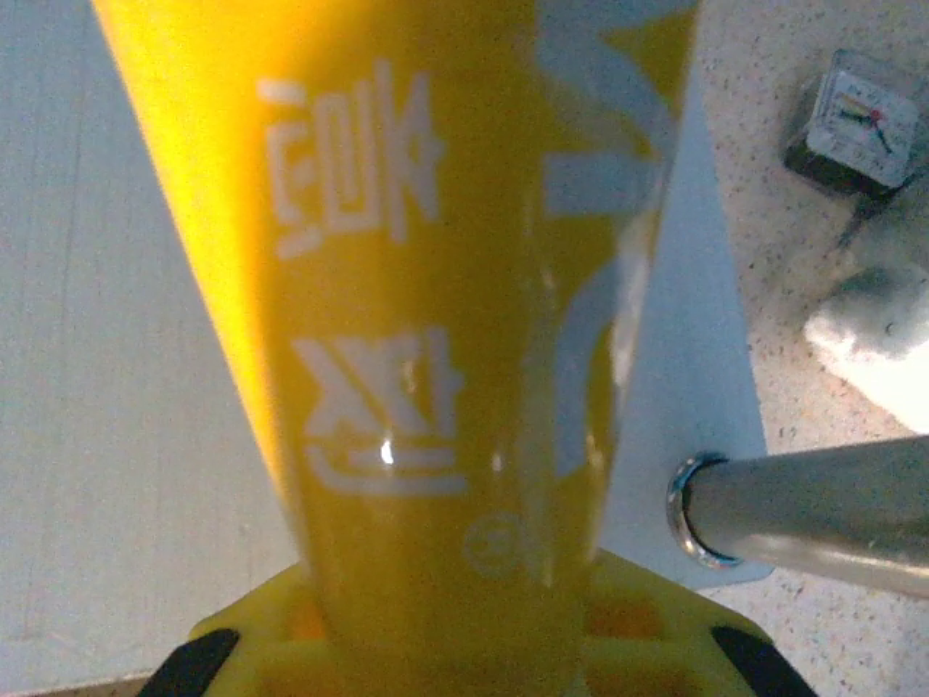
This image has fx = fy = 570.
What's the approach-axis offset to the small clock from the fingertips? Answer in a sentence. The small clock is 0.221 metres ahead.
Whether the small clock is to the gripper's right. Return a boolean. True
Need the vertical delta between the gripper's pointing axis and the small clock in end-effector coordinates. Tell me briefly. Estimate: 0.044 metres up.
